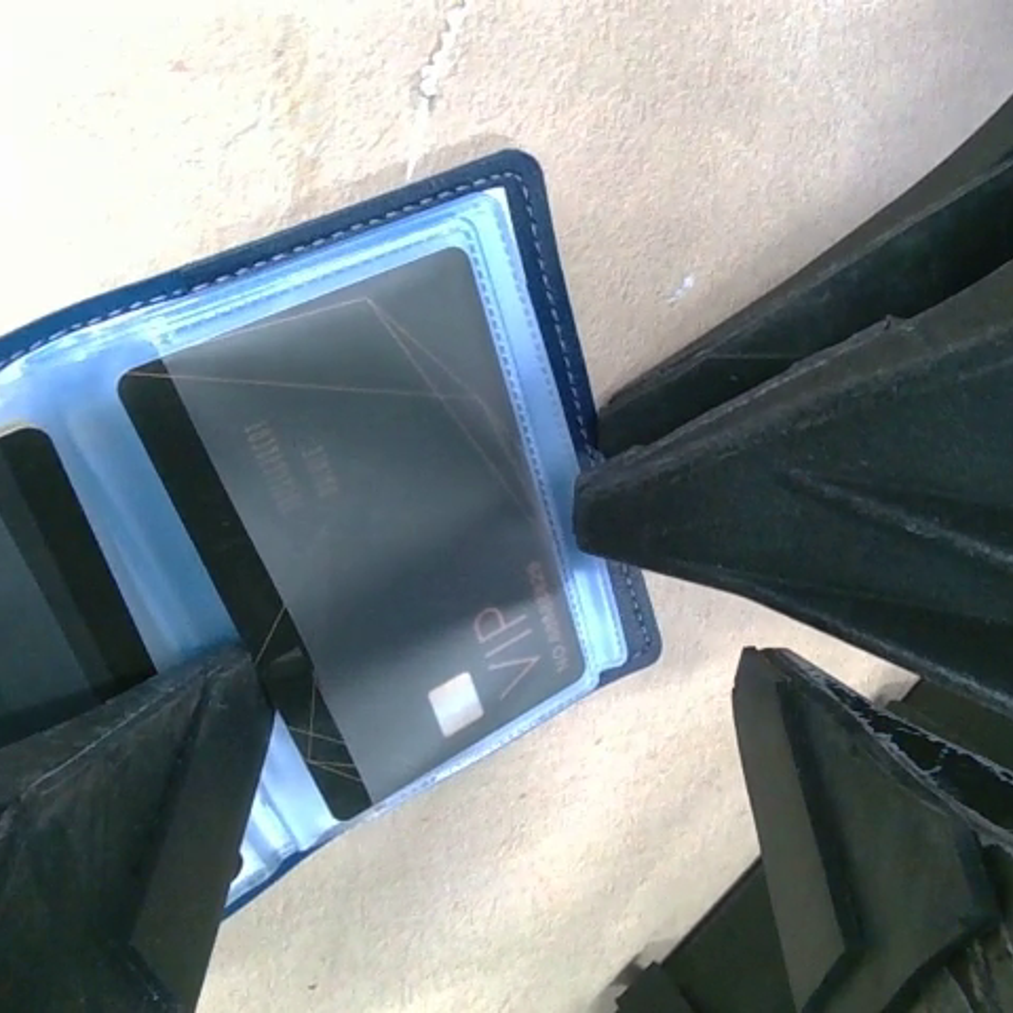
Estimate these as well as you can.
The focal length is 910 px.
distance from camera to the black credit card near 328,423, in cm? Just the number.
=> 13.7
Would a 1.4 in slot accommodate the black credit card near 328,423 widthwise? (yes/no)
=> no
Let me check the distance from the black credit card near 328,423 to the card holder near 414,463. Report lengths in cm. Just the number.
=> 1.6
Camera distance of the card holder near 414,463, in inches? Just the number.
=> 5.7
